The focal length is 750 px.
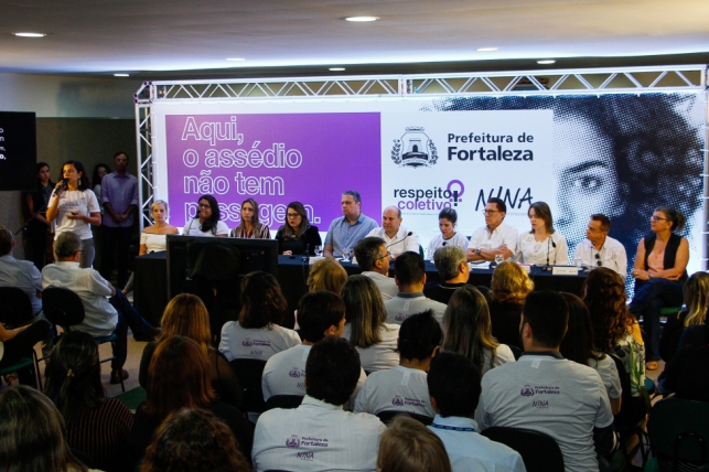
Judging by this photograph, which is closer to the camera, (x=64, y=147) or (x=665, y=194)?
(x=665, y=194)

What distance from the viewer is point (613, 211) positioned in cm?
788

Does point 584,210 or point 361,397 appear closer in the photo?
point 361,397

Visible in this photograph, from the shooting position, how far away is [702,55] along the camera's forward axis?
8.82 metres

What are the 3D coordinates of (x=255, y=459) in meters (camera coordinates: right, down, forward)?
(-0.32, 0.73, 2.48)

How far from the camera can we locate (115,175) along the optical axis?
33.3 ft

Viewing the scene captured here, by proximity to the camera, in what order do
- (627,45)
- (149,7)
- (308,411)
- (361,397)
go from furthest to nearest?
(627,45), (149,7), (361,397), (308,411)

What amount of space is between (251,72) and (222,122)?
1770 millimetres

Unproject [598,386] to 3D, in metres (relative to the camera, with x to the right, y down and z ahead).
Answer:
(0.90, 0.56, 2.77)

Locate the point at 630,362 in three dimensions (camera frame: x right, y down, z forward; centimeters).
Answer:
(132, 61, 359)

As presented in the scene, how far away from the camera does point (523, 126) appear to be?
8144mm

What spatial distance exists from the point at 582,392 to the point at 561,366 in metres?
0.11

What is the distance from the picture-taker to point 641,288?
257 inches

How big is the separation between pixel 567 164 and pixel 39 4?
5.39m

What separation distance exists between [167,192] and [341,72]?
3601 mm

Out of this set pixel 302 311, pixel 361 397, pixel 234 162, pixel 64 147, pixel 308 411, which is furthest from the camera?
pixel 64 147

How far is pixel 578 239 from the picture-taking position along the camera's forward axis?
26.3 feet

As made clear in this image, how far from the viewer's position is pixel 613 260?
6.78 m

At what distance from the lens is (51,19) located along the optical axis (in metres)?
5.34

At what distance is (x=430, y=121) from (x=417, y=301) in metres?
4.66

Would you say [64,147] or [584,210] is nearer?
[584,210]

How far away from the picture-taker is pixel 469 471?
2.21m

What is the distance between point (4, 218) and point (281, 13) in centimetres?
582
